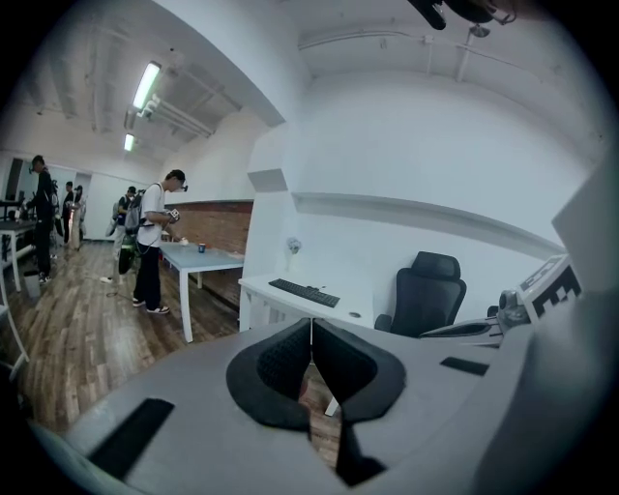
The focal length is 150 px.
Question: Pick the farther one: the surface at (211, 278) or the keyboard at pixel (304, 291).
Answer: The surface at (211, 278).

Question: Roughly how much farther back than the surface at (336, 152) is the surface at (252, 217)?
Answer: 27.7 cm.

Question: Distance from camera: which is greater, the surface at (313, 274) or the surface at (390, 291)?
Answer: The surface at (313, 274).

